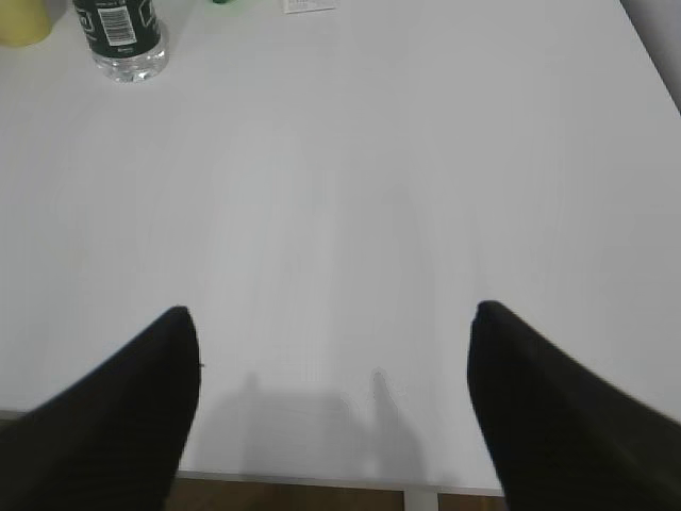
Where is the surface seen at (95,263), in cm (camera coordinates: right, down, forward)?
(-14.9, 1.6, 31.6)

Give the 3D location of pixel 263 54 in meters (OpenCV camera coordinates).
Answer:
(-0.068, -0.156, 0.451)

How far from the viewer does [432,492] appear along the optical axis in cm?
24.9

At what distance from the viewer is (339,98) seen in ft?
1.358

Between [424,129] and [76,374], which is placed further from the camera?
[424,129]

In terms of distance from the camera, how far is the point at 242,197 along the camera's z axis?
0.349m

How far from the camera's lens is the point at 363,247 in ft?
1.077

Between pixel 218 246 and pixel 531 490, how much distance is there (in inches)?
10.34

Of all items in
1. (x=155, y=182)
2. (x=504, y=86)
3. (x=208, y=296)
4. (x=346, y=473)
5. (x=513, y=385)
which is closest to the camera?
(x=513, y=385)

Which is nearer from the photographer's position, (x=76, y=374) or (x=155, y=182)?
(x=76, y=374)

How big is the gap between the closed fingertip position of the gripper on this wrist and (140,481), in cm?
4.9

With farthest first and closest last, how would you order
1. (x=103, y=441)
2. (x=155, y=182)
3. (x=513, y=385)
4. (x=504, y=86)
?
(x=504, y=86), (x=155, y=182), (x=513, y=385), (x=103, y=441)

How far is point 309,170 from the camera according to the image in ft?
1.199

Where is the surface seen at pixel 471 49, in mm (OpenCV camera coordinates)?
(112, -162, 457)

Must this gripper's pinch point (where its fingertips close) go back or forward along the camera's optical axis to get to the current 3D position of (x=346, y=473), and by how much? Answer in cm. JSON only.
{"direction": "forward", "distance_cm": 13.0}

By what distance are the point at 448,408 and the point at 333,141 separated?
205 mm

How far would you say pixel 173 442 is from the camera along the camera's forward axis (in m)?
0.104

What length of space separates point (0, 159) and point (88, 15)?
0.388ft

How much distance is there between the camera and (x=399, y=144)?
38.3 centimetres

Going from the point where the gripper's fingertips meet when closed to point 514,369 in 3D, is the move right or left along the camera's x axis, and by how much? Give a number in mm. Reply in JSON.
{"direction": "right", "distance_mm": 32}

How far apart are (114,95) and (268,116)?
0.401 ft

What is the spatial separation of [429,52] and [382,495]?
0.352 metres

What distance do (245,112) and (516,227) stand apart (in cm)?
21.6

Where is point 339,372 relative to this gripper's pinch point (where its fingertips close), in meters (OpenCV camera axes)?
(0.000, 0.047, 0.159)

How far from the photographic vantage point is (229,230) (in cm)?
33.3

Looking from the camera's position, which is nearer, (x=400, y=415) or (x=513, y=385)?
(x=513, y=385)

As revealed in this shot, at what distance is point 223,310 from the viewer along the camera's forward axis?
0.300 m
